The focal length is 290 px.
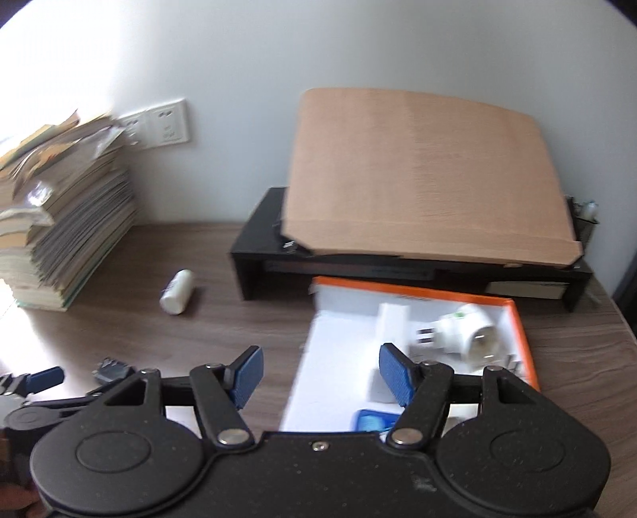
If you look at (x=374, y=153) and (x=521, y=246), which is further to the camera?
(x=374, y=153)

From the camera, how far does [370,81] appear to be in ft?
1.246

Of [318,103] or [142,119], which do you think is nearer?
[318,103]

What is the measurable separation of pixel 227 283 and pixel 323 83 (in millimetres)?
339

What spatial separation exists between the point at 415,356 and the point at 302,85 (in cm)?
41.8

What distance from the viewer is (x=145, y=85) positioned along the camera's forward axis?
397mm

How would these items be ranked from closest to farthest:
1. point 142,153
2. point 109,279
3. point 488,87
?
1. point 488,87
2. point 109,279
3. point 142,153

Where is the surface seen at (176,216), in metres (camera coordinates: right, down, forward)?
(-0.303, -0.135, 0.573)

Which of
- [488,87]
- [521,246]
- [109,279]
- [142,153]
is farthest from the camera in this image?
[142,153]

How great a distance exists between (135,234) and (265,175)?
318 mm

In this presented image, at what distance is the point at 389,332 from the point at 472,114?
358mm

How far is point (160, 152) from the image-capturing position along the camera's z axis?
19.11 inches

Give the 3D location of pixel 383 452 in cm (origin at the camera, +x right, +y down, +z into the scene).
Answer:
(1.3, 3.5, 5.3)

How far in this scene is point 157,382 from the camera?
78mm

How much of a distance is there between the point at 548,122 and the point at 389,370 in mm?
542

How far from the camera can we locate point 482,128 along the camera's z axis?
34.8 cm

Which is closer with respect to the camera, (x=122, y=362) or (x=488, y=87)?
(x=122, y=362)

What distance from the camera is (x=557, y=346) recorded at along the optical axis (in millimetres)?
291

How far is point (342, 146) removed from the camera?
0.356m

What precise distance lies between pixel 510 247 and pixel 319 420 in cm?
27.5

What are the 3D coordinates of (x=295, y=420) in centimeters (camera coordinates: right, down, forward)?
(-2.2, 12.9, 25.2)

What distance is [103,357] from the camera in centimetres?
30.3

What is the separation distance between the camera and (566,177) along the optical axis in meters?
0.401
